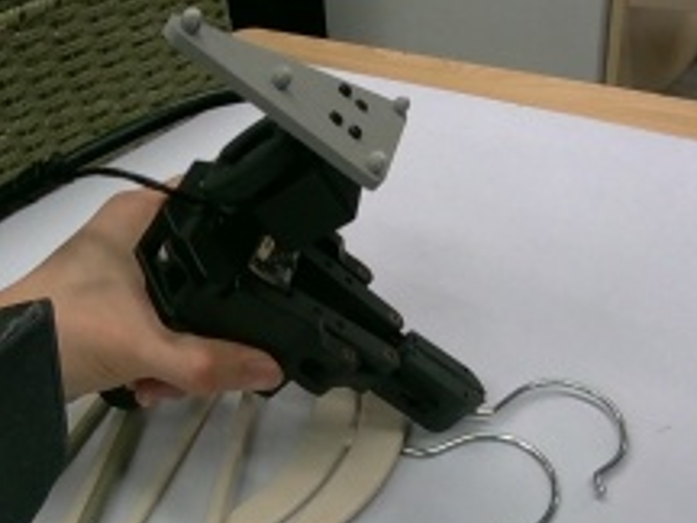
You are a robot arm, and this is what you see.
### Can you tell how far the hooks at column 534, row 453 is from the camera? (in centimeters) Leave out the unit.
26.3

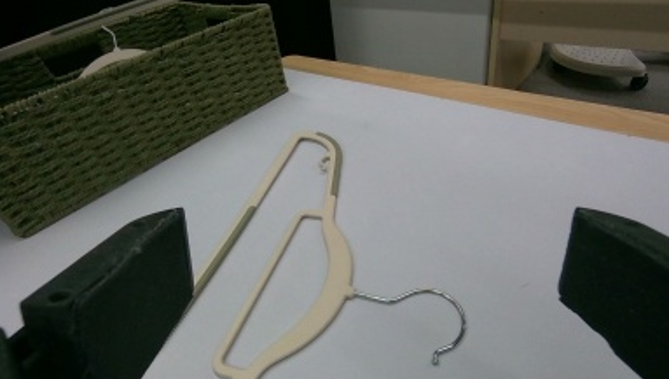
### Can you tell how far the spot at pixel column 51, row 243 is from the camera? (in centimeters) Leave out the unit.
37.1

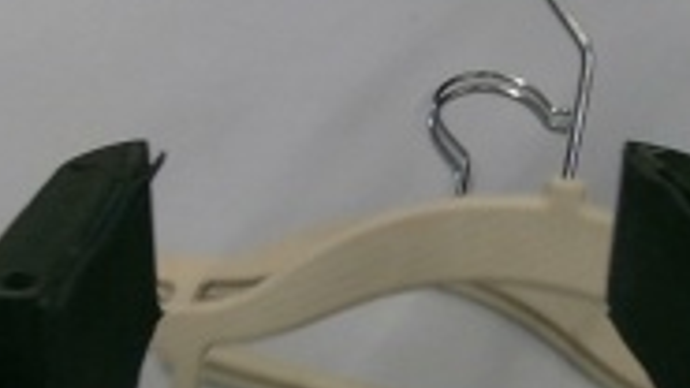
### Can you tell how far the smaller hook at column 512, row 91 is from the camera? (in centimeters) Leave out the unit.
32.5

